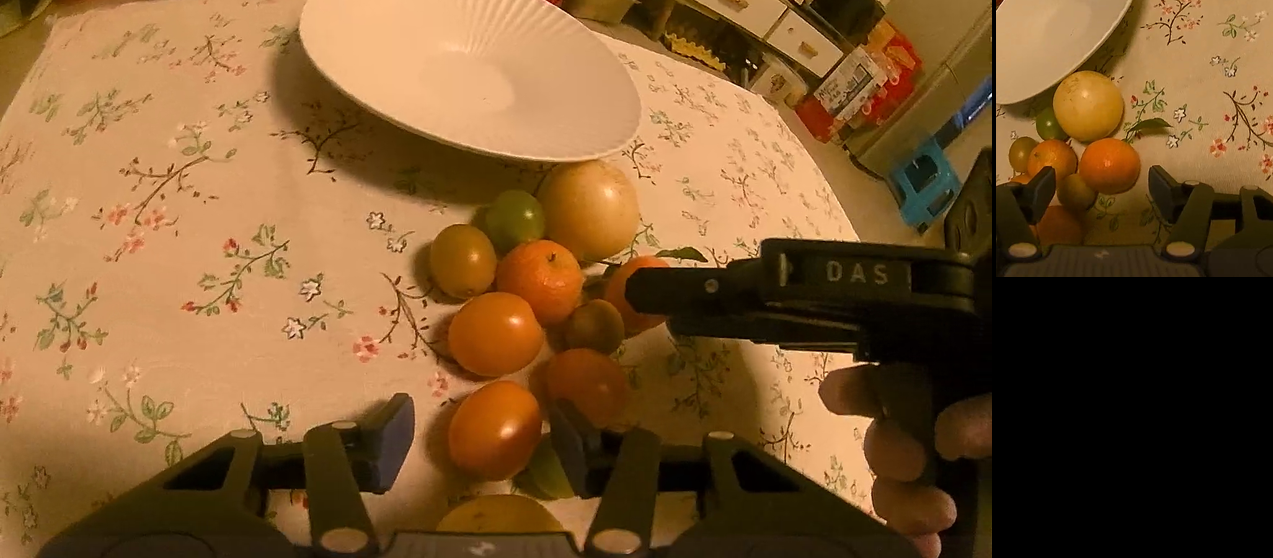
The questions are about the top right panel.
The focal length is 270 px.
Question: What's the straight distance from the orange at (1109, 165) over to the pale round fruit at (1088, 105)? Measure in cm. Round it.
Answer: ~4 cm.

Question: 2 cm: is the orange at (1109, 165) wider than that? (yes/no)
Answer: Yes.

Question: What depth does the camera see the pale round fruit at (1088, 105) at? Measure in cm. Round it.
Answer: ~17 cm.

